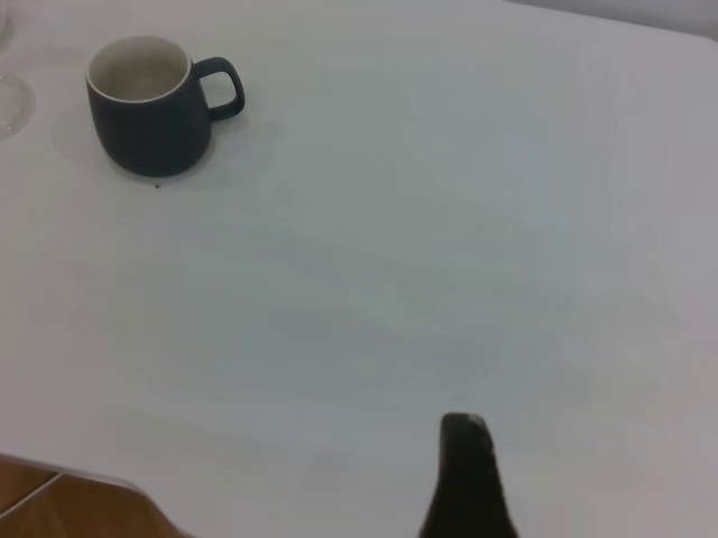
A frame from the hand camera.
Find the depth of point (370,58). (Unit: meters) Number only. 0.680
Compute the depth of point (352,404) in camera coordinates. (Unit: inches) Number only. 19.3
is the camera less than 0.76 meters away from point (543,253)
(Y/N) Y
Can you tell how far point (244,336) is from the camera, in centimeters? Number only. 51.6
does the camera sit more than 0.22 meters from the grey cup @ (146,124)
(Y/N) Y
